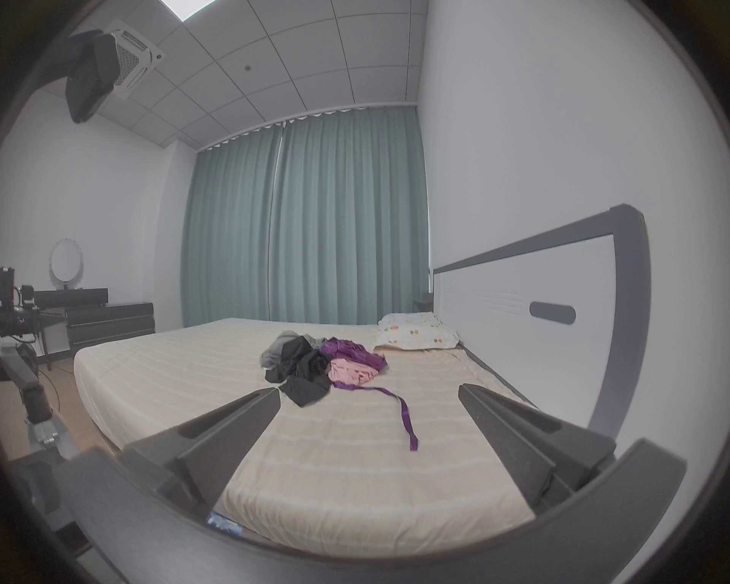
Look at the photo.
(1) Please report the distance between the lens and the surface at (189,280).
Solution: 7.1 feet
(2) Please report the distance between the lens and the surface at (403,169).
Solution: 6.0 feet
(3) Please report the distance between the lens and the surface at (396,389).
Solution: 1.9 feet
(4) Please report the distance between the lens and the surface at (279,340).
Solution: 2.6 feet
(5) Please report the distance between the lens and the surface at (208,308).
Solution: 7.1 feet
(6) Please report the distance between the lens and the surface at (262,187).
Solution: 6.6 feet
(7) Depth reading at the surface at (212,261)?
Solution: 6.9 feet
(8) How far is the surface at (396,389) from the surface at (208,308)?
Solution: 8.8 feet
